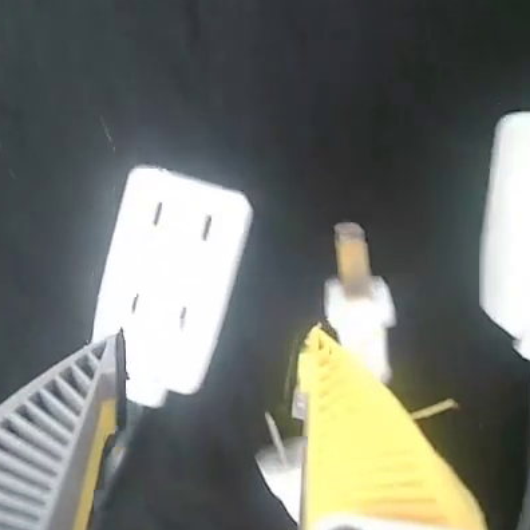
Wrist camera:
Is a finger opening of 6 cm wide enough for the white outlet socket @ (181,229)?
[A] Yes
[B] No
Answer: [A] Yes
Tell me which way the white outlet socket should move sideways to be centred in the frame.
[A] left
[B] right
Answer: [B] right
